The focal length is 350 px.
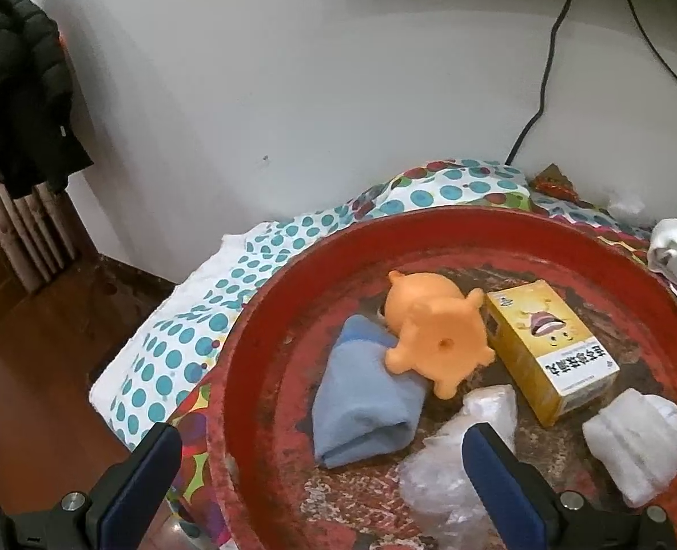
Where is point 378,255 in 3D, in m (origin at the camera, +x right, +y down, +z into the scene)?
(0.034, -0.017, 0.297)

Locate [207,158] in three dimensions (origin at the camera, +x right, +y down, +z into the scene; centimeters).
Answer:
(-30.5, -28.7, 77.0)

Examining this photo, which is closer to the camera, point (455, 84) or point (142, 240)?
point (455, 84)

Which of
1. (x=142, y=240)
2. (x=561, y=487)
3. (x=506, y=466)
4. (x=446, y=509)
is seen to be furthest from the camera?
(x=142, y=240)

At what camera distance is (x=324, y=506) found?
0.143 m

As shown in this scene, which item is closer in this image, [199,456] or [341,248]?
[199,456]

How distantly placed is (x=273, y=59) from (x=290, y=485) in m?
0.617

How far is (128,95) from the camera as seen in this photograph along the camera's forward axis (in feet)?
2.561

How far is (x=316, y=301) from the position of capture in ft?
0.876

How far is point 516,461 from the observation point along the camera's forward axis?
76mm

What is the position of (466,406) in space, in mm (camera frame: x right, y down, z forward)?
(62, 60, 150)

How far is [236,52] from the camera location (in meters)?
0.547

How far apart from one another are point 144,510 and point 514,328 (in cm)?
19.5

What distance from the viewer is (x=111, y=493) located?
0.057 m

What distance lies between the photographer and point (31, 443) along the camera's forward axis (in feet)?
2.832

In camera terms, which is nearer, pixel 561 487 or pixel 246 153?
pixel 561 487

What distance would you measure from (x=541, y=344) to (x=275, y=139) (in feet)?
1.950

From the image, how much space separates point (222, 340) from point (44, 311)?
81.41 inches

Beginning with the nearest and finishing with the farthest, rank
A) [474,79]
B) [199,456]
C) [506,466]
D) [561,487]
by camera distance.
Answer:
[506,466], [561,487], [199,456], [474,79]

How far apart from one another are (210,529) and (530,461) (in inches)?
6.82

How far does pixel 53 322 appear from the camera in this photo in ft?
4.908

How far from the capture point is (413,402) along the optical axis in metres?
0.150

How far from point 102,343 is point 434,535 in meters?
1.603
